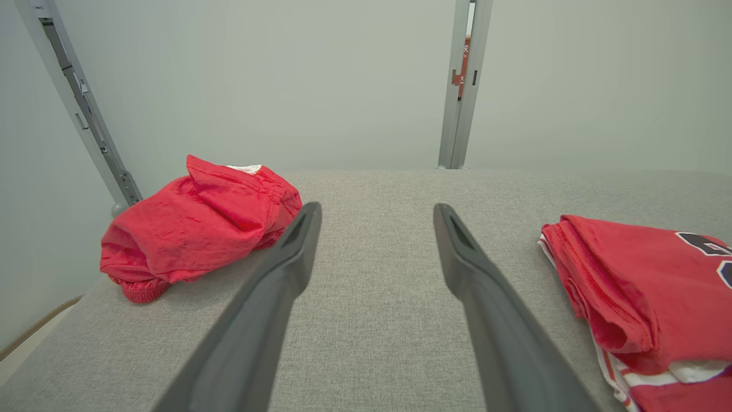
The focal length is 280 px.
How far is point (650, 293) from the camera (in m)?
0.22
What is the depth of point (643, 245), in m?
0.27
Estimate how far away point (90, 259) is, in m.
0.58
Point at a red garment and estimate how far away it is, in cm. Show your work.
Location: (222, 212)
Edge pixels: (162, 188), (228, 264)
Size in pixels = √((228 − 162)² + (264 − 188)²) = 101 px
Actual size ≈ 9.5 cm
Distance = focal length × actual size ÷ size in pixels = 280 × 9.5 ÷ 101 = 26.3 cm
